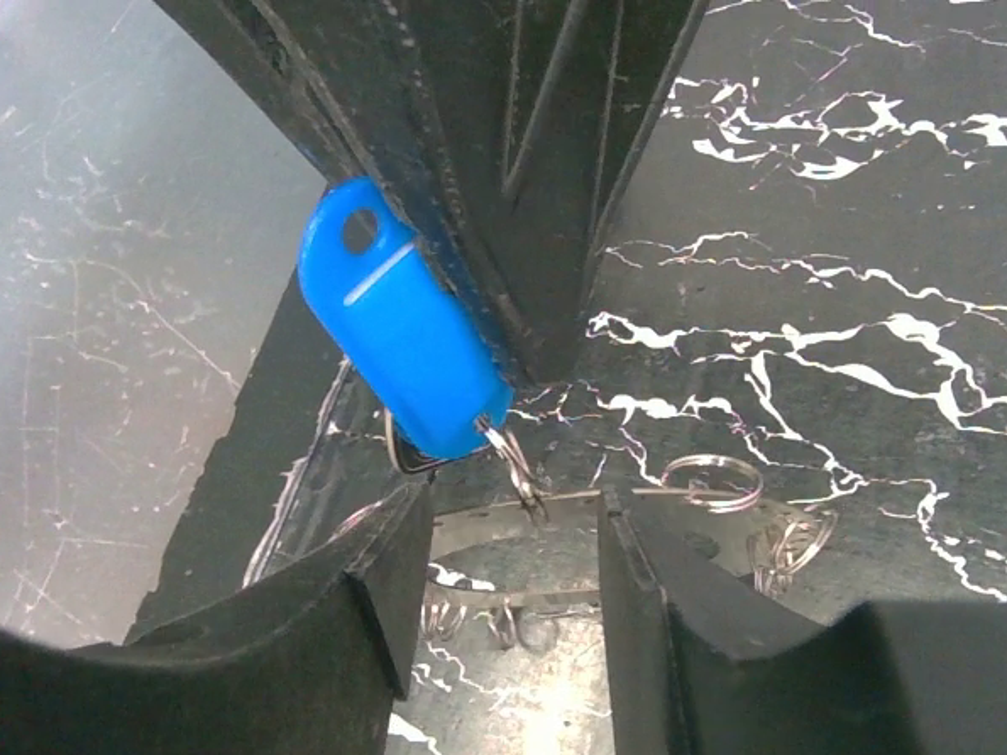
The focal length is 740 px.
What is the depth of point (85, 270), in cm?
44.0
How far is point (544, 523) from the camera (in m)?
0.311
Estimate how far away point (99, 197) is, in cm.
46.0
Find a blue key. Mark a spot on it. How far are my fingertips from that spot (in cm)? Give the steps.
Where the fingertips would meet: pixel (509, 500), depth ≈ 14.9 cm
Blue key: pixel (395, 320), depth ≈ 10.0 cm
Forward = object depth - fingertip depth = 10.0 - 14.9 = -4.9 cm
Right of the fingertips ≈ -1.3 cm
Down from the fingertips ≈ -3.0 cm
Distance = √(forward² + right² + down²) = √((-4.9)² + (-1.3)² + (-3.0)²) = 5.9 cm
